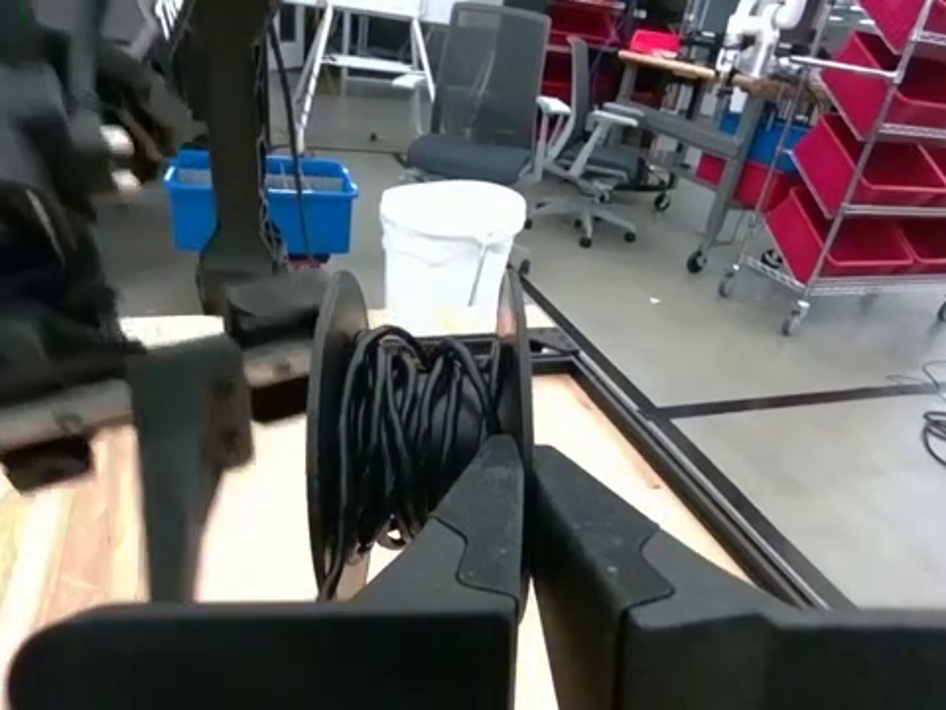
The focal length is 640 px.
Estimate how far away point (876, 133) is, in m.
2.483
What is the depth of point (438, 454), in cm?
12.0
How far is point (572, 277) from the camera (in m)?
3.115
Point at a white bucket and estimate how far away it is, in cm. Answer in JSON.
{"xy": [454, 219], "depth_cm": 176.1}
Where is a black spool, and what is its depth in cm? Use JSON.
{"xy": [345, 501], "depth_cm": 11.6}
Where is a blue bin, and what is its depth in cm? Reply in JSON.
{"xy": [332, 194], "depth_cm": 195.1}
